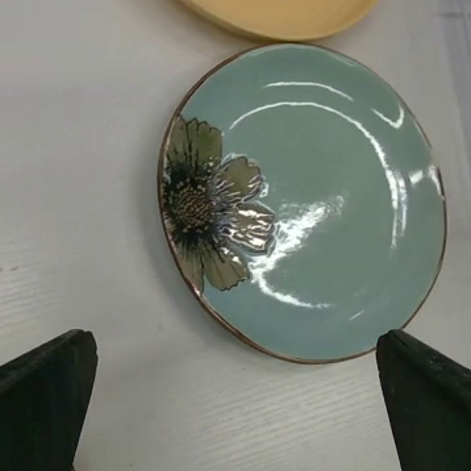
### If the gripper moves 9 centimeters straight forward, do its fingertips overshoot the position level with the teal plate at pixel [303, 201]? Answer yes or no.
No.

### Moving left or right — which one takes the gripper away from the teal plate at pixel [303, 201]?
Left.

